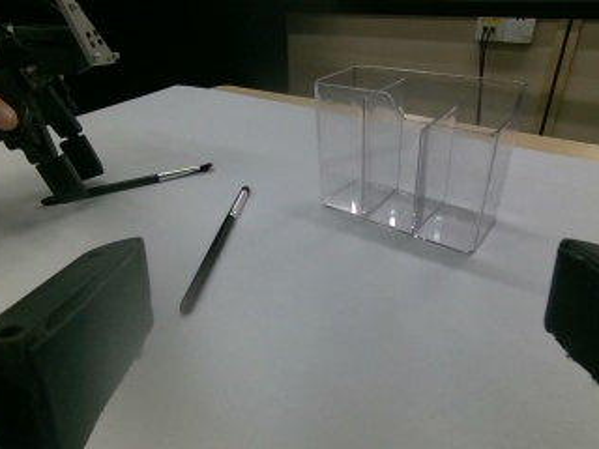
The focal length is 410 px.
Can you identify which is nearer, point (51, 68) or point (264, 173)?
point (51, 68)

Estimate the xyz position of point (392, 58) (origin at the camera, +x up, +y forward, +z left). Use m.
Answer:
(0.633, 1.538, -0.355)

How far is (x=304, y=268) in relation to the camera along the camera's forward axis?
0.888 feet

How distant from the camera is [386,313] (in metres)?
0.231

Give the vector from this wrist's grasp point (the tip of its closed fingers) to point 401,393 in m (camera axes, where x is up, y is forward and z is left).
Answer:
(-0.073, 0.076, -0.036)

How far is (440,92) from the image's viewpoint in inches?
11.20

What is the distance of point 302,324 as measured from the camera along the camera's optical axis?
23.0 centimetres

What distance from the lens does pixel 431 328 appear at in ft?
0.721

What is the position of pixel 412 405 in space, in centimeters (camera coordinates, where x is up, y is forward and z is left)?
(-8.2, 18.3, -5.2)

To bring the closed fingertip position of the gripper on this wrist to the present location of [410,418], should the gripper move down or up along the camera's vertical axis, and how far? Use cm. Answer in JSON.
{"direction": "down", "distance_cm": 7.9}

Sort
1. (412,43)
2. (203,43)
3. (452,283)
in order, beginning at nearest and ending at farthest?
(452,283)
(203,43)
(412,43)

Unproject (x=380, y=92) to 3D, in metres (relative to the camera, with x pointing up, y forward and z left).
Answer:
(0.082, 0.252, -0.051)

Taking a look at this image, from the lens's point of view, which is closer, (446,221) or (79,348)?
(79,348)

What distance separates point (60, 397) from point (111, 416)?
155 millimetres

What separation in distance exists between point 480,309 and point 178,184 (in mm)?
283

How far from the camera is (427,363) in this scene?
0.201 meters

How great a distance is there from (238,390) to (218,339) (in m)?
0.036

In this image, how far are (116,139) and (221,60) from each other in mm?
776

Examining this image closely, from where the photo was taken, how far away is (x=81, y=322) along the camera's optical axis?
0.064 m

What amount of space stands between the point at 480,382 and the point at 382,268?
0.094 m

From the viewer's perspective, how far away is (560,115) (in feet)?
4.292

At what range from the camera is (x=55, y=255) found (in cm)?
30.3

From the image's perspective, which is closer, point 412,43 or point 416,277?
point 416,277

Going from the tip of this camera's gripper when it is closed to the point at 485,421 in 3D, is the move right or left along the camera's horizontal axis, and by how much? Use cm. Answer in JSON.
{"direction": "right", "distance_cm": 6.9}

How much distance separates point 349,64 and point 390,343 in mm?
1618

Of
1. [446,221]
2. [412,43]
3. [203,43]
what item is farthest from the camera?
[412,43]

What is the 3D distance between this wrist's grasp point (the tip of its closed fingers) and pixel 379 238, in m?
0.187
